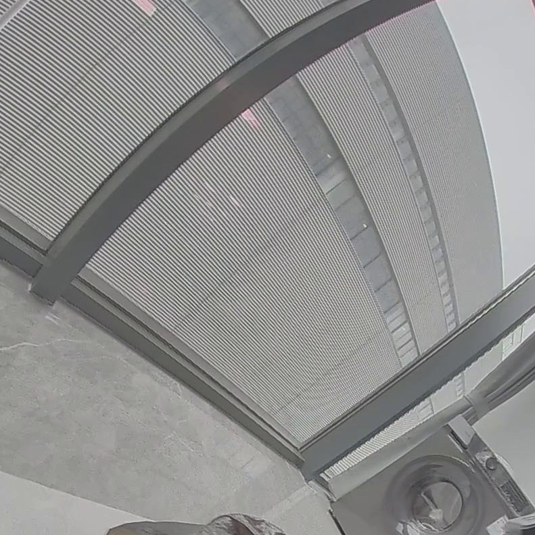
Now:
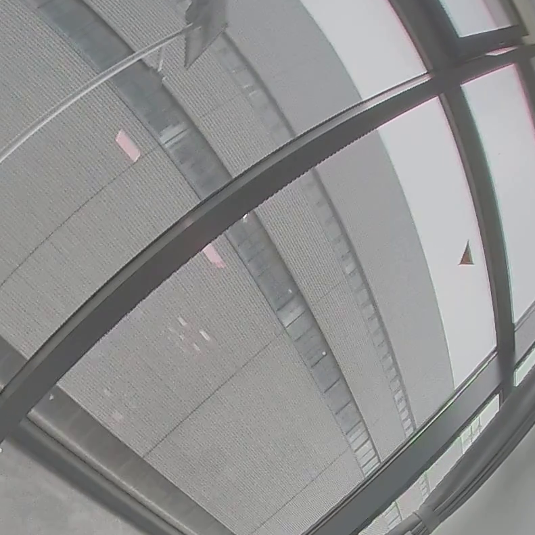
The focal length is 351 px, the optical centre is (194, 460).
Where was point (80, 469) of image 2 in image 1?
[135, 329]
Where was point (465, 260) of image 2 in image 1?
out of view
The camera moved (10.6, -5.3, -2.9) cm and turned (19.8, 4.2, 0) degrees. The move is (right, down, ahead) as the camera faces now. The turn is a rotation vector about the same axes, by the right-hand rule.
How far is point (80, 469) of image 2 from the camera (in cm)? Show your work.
Match in image 1: (135, 329)
Lens distortion: too large to triangulate
Depth ≈ 100.7 cm
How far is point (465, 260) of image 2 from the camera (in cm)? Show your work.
Match in image 1: out of view, so can't triangulate
Depth ≈ 114.4 cm
